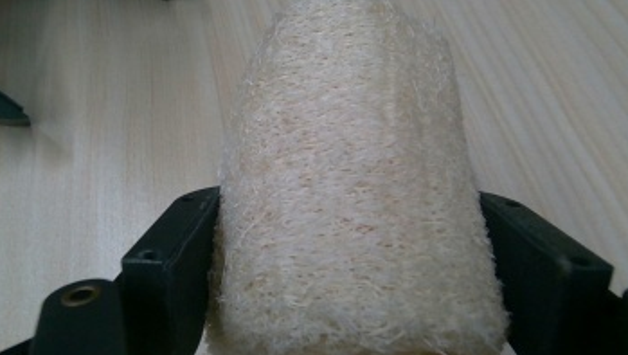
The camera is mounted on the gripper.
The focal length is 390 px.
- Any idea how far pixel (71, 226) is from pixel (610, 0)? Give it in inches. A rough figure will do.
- 10in
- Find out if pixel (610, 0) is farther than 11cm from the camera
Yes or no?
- Yes
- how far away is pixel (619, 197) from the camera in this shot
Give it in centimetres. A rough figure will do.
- 14cm
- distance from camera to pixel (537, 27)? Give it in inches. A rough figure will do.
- 7in
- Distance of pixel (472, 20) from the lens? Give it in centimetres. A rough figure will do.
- 18cm
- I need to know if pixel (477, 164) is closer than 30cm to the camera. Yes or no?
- Yes
